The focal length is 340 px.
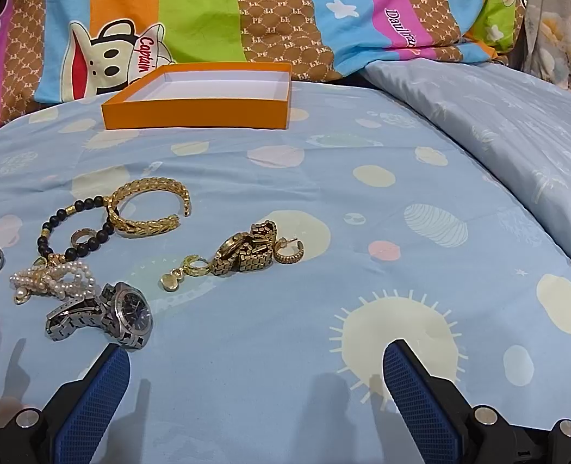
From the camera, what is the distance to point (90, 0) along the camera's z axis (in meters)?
0.43

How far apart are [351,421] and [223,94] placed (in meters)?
0.41

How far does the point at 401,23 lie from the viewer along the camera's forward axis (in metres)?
0.59

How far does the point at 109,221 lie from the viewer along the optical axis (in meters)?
0.20

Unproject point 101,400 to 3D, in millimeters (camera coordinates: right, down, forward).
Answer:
(-54, 50, 80)

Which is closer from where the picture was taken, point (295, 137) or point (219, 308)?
point (219, 308)

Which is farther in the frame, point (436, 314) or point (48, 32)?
point (48, 32)

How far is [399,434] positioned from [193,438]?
8.3 centimetres

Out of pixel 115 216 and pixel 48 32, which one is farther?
pixel 48 32

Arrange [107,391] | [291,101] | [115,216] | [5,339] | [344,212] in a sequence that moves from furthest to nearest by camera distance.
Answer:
[291,101], [344,212], [115,216], [5,339], [107,391]

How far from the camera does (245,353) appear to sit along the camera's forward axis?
0.14 metres

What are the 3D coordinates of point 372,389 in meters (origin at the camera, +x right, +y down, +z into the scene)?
(0.038, 0.066, 0.129)

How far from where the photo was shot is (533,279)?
185 millimetres

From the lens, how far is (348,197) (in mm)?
239

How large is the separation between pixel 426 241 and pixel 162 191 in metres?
0.19

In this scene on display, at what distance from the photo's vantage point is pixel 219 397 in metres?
0.12

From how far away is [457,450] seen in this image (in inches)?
2.37

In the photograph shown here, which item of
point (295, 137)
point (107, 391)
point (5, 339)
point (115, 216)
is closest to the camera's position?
point (107, 391)

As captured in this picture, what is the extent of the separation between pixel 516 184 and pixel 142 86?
455 millimetres

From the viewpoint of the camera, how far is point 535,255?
0.20 metres

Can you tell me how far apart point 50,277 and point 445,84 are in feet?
1.76

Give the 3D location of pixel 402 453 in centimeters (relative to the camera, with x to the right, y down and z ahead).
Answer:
(4.9, 8.6, 10.7)

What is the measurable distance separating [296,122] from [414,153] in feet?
0.42
